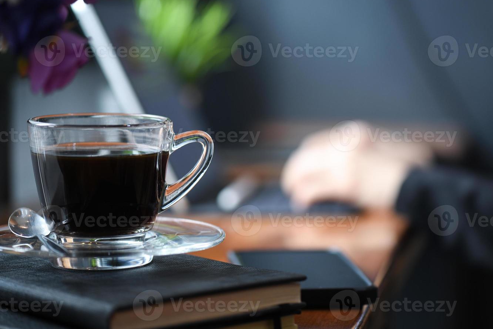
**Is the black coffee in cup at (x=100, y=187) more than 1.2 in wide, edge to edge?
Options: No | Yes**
Yes

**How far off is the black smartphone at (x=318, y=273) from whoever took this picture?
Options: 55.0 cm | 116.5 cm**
55.0 cm

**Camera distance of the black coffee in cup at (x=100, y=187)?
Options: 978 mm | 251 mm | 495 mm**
495 mm

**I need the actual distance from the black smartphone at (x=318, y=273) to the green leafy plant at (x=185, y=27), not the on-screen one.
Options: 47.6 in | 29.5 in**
29.5 in

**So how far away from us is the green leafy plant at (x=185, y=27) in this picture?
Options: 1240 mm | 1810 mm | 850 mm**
1240 mm

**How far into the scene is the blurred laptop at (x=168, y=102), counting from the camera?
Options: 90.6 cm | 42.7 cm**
90.6 cm

